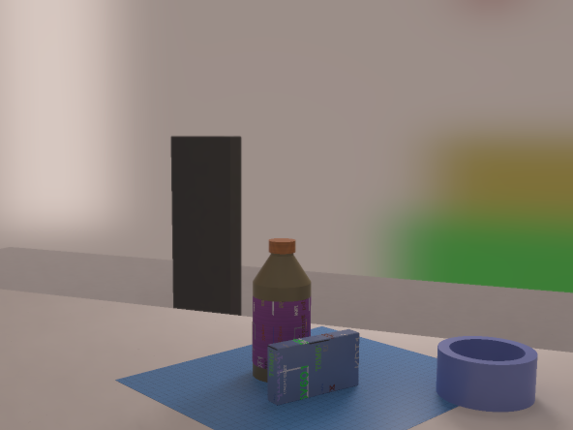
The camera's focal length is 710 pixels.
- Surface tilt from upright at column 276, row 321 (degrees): 0
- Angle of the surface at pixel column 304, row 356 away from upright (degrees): 0
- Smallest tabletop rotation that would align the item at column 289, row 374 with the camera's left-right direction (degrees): 35
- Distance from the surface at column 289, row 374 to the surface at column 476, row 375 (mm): 184
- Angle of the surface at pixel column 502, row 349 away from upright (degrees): 0
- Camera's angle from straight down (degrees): 83
